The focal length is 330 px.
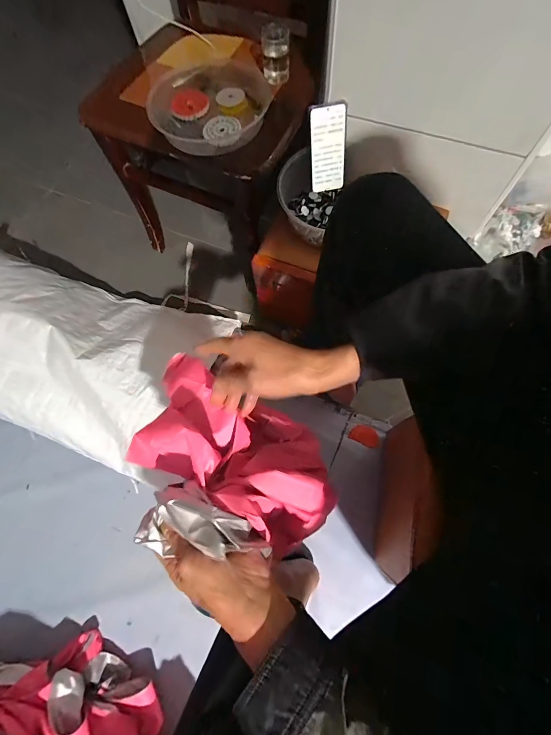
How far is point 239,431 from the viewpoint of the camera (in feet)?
1.447

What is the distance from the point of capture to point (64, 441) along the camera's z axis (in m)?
0.767

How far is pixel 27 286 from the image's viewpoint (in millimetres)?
788

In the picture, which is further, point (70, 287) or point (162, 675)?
point (70, 287)

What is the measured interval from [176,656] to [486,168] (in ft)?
3.849

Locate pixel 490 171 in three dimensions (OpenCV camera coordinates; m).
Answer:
(0.420, -0.383, 0.651)

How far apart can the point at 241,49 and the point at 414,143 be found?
41.5cm

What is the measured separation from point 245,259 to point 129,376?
0.500 meters

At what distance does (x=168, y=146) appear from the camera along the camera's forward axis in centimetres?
62.9

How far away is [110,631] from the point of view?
2.389ft

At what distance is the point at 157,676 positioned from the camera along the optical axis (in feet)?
2.253

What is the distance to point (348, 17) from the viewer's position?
51.2 centimetres

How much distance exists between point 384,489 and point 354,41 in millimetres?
883

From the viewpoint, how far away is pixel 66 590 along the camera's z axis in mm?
752

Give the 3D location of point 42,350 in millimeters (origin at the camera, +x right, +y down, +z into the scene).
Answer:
(-506, -37, 723)

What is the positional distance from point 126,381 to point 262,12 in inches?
32.99

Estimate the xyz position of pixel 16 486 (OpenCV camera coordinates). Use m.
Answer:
(-0.650, 0.298, 0.835)

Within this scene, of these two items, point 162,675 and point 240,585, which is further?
point 162,675

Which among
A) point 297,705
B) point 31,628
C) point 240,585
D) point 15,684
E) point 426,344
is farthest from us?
point 31,628

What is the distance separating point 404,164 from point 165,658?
1.153m

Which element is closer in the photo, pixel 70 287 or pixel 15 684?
pixel 15 684

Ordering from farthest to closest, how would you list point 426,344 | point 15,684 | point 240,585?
1. point 15,684
2. point 426,344
3. point 240,585

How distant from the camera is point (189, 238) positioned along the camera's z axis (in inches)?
41.79
